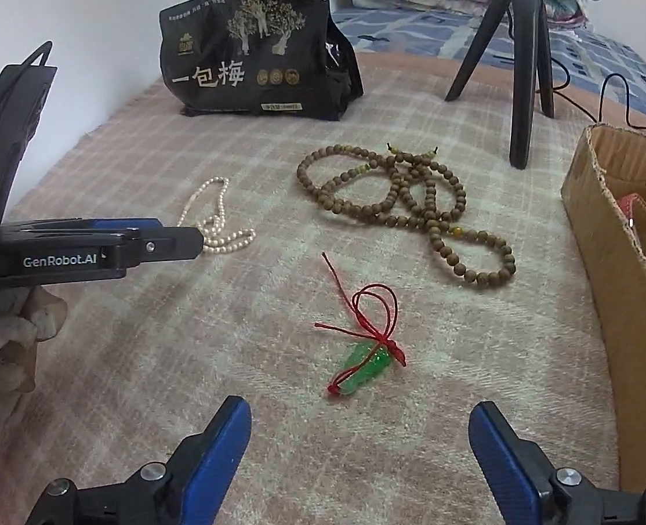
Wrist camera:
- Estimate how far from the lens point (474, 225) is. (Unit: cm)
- I'd estimate 20.6 centimeters.
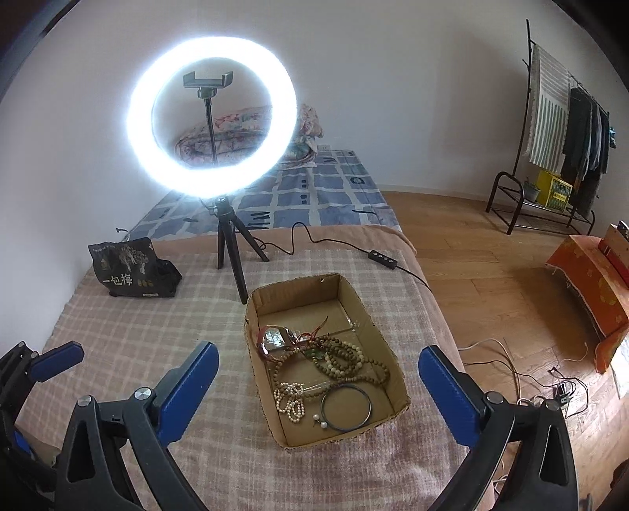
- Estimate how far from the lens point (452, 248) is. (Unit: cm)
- I'd estimate 114.5 centimeters.
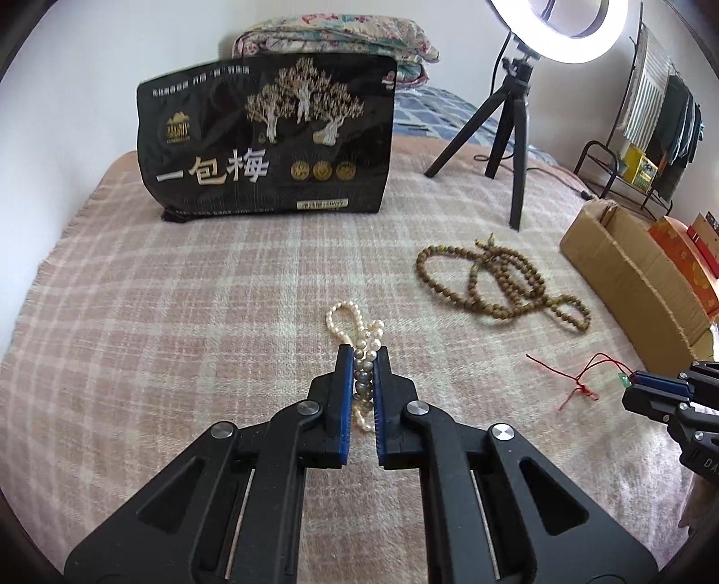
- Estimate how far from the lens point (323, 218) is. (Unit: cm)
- I'd estimate 24.8 centimeters.
